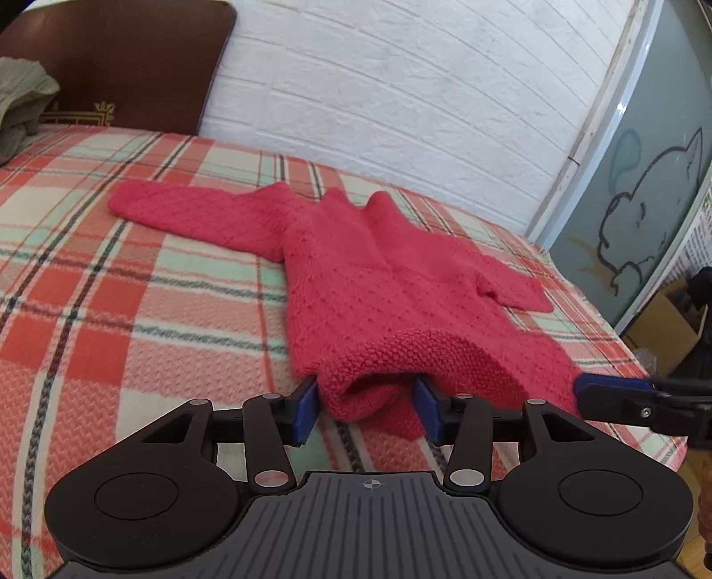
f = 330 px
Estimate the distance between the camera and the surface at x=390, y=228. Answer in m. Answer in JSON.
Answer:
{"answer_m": 0.365}
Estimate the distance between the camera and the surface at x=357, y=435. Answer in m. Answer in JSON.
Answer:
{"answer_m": 0.163}
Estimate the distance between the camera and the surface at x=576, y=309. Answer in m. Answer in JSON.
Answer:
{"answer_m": 0.486}
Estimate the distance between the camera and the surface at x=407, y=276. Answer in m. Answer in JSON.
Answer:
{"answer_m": 0.299}
